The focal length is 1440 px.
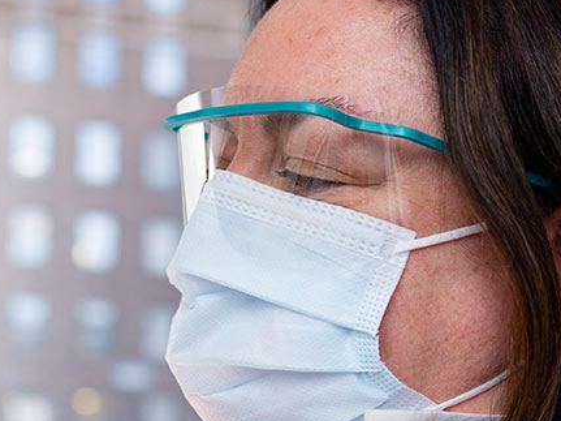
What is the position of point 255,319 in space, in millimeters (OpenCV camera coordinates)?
(-22, 92, 1216)

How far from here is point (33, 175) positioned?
3.13m

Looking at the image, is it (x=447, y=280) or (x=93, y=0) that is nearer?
(x=447, y=280)

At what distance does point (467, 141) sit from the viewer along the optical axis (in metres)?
1.14

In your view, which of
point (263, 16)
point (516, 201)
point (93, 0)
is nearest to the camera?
point (516, 201)

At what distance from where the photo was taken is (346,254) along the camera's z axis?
46.9 inches

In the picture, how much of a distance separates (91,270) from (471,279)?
6.87ft

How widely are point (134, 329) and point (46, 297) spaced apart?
0.22 m

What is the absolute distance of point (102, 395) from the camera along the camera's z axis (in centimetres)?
322

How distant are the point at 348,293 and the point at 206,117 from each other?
8.5 inches

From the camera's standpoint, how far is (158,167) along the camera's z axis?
3.27 meters

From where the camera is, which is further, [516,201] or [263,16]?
[263,16]

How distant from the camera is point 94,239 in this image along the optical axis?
320 centimetres

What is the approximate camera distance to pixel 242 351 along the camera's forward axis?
1.20 meters

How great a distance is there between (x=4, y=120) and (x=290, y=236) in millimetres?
2001

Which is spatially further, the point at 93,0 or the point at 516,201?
the point at 93,0

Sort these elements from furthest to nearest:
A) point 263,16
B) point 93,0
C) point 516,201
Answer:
point 93,0 > point 263,16 > point 516,201

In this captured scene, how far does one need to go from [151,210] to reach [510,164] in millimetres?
2175

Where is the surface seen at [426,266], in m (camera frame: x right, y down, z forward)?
(0.11, 0.05, 1.19)

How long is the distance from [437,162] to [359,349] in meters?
0.16

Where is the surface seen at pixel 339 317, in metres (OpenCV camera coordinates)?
(0.05, 0.09, 1.18)

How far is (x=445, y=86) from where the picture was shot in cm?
116

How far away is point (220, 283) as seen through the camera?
1229 mm
